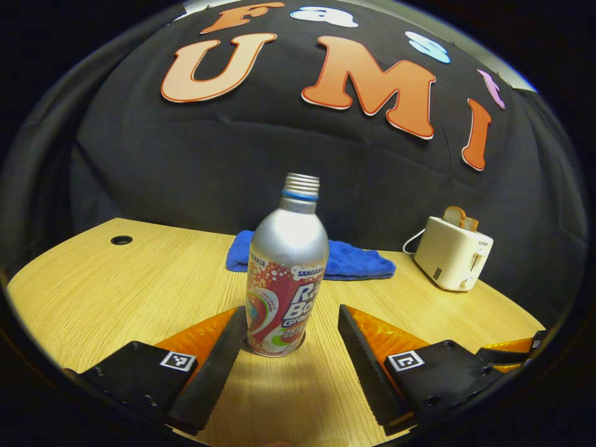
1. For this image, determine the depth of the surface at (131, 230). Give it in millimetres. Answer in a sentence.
The camera is separated from the surface at (131, 230) by 422 mm.
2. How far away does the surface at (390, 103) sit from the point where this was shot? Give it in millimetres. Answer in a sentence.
Along the camera's viewing axis, the surface at (390, 103) is 424 mm out.
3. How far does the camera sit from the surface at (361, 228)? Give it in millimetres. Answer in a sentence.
The camera is separated from the surface at (361, 228) by 584 mm.
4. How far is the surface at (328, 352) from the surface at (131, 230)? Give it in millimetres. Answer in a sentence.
The surface at (328, 352) and the surface at (131, 230) sit about 585 mm from each other.
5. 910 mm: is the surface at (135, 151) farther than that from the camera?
no
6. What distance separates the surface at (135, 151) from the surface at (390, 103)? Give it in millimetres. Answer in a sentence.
The straight-line distance between the surface at (135, 151) and the surface at (390, 103) is 770 mm.
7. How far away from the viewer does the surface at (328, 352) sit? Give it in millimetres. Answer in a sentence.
The camera's distance to the surface at (328, 352) comes out to 197 mm.
